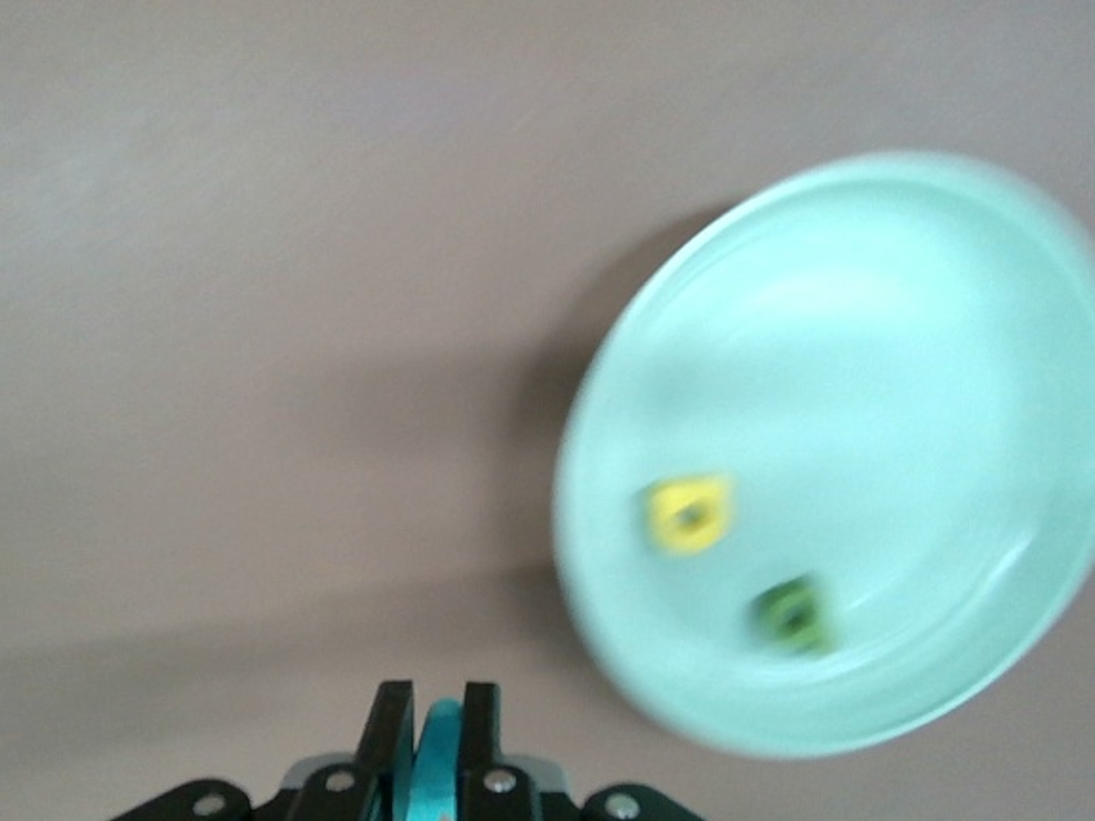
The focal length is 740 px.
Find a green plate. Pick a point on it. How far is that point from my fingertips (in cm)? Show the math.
Where the fingertips would meet: pixel (441, 728), depth ≈ 16.4 cm
Green plate: pixel (859, 357), depth ≈ 25.0 cm
Ahead = object depth − fingertip depth = 25.0 − 16.4 = 8.6 cm
Right of the fingertips ≈ 13.7 cm
Down from the fingertips ≈ -9.5 cm
Total distance = √(ahead² + right² + down²) = √(8.6² + 13.7² + (-9.5)²) = 18.8 cm
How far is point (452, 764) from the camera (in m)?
0.142
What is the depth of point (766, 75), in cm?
23.0
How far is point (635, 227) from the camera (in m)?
0.235
